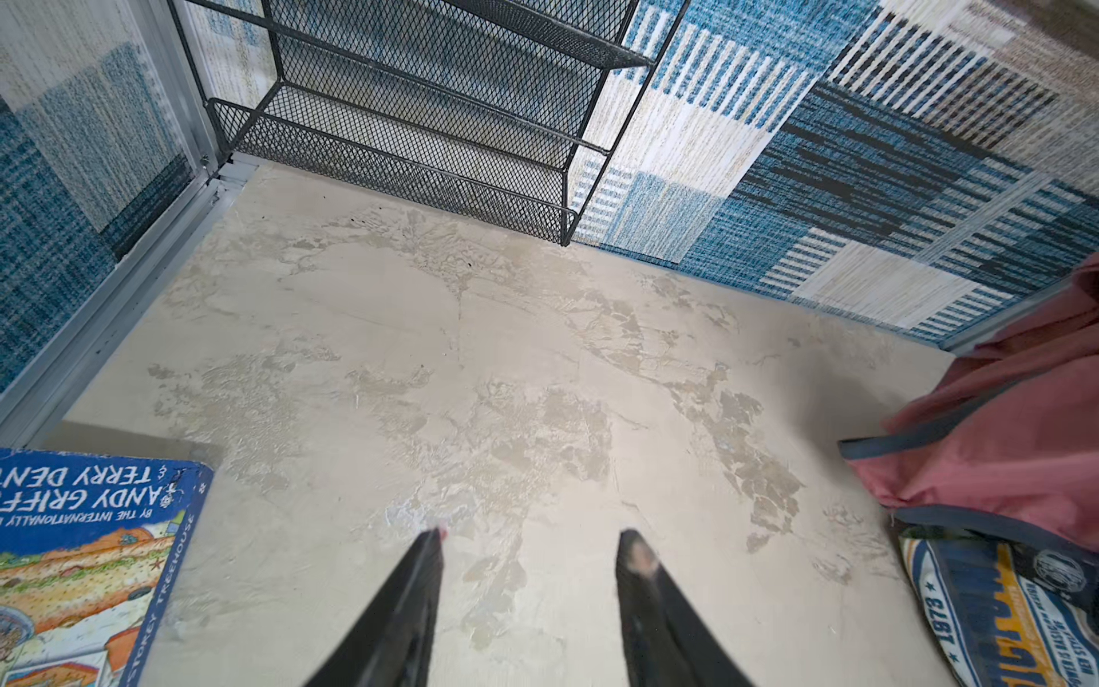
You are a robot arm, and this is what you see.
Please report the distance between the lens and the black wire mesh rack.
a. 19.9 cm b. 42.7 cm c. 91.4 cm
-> b. 42.7 cm
